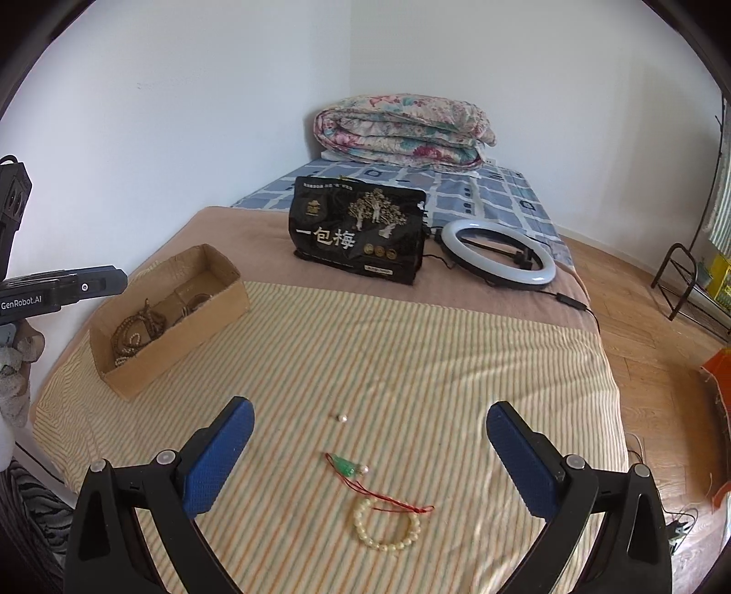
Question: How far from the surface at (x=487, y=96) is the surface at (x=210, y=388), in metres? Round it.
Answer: 1.67

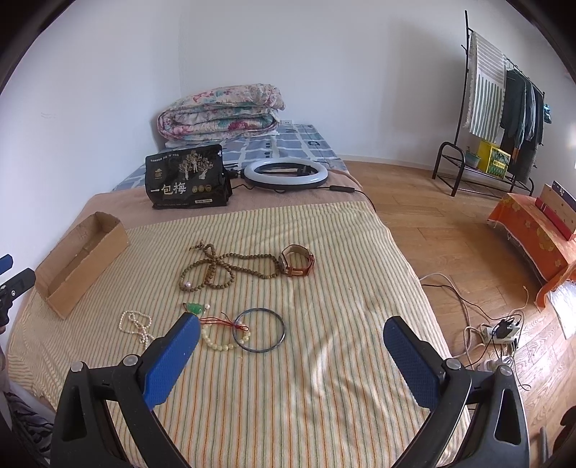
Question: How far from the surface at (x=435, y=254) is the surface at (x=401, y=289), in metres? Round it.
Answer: 0.74

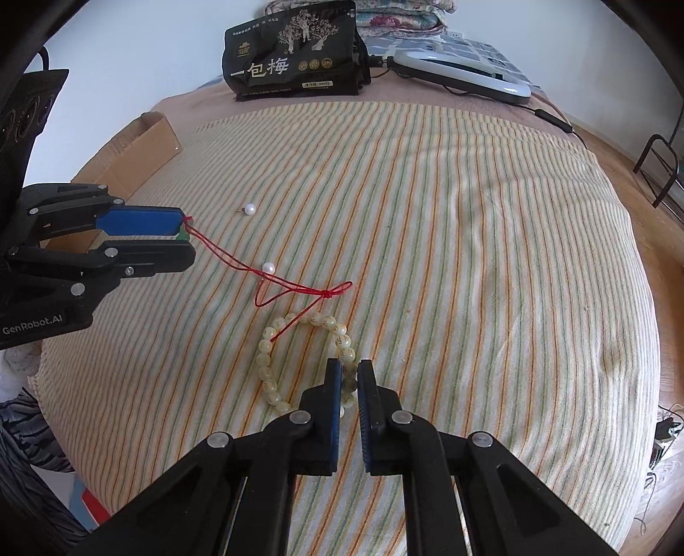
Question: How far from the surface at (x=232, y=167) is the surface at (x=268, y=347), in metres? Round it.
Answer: 0.19

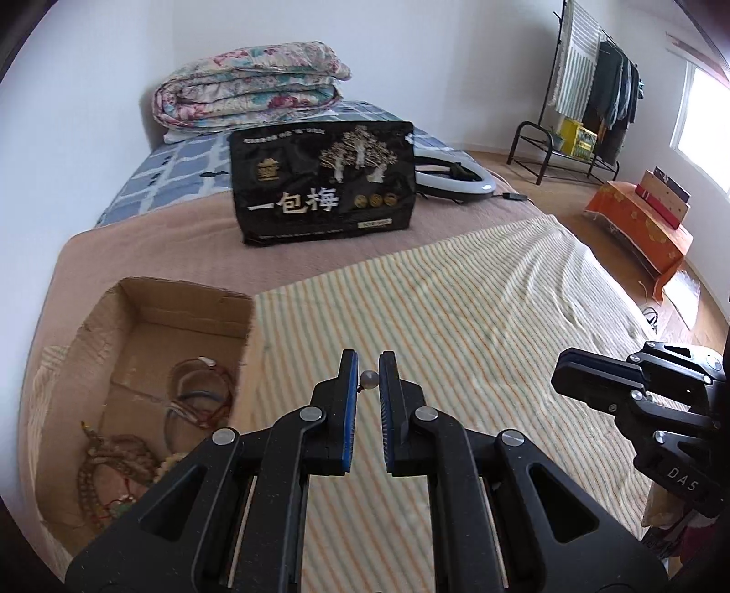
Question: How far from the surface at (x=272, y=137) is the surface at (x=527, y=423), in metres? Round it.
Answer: 0.41

